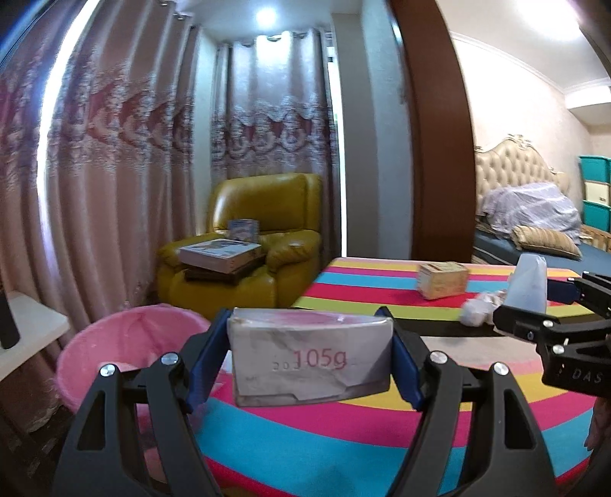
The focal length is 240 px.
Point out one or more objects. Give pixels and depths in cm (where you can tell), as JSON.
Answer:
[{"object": "grey-white carton", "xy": [311, 361], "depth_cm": 7.9}, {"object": "pink-lined trash bin", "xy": [129, 344], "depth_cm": 29.6}, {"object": "bed", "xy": [535, 226]}, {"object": "yellow armchair", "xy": [264, 237], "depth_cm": 150.6}, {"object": "white side table", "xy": [27, 337]}]

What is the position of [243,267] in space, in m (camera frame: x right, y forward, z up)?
(-0.303, 1.127, -0.076)

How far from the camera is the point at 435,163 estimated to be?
706mm

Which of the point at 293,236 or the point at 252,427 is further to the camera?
the point at 293,236

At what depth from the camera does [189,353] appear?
3.04 inches

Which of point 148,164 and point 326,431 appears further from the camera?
point 148,164

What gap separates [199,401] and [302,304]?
338 mm

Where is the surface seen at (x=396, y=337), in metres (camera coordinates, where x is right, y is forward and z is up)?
(0.038, 0.090, -0.036)

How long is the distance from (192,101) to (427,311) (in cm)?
180.4

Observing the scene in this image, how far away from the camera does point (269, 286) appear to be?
101.6cm

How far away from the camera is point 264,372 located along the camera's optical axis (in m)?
0.07

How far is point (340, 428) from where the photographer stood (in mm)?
162

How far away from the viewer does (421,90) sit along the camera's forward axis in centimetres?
63.7

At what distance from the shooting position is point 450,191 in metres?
0.72

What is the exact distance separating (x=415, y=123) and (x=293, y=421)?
893mm

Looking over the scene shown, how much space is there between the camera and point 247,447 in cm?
14.4

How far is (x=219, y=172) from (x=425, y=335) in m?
1.97

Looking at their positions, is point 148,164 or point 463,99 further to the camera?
point 148,164
